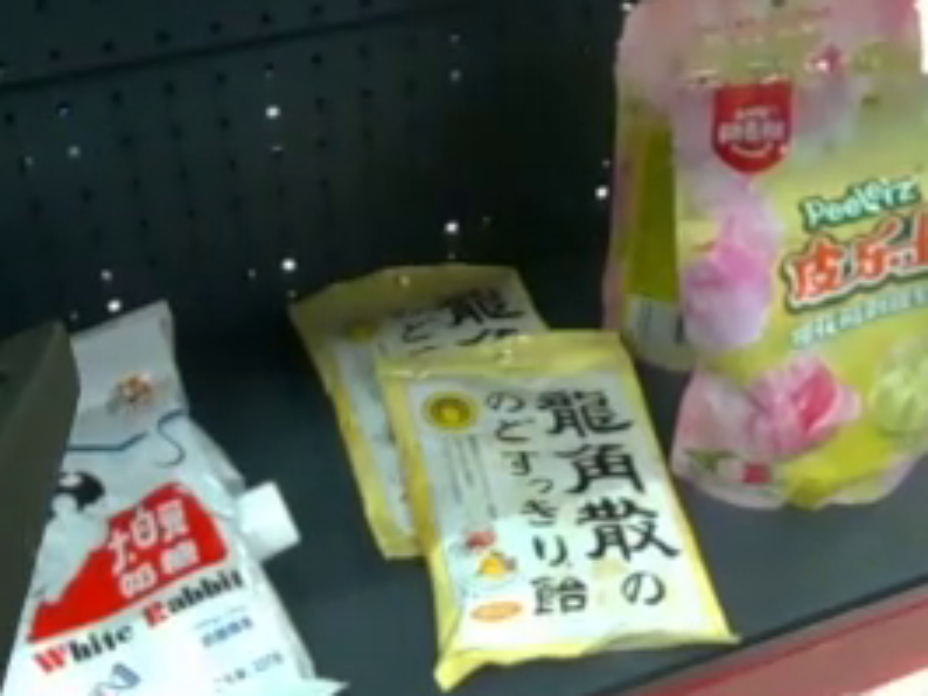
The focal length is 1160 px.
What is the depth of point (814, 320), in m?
0.51
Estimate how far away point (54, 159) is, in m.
0.55
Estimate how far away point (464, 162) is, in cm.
64.0
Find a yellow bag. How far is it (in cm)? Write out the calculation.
Location: (555, 526)
Edge pixels: (418, 526), (670, 480)
Size in the image = sqrt((670 - 418)^2 + (526 - 480)^2) = 256 px
Real size ≈ 12.3 cm
Depth = focal length * real size / size in the image = 1160 * 12.3 / 256 = 55.7 cm
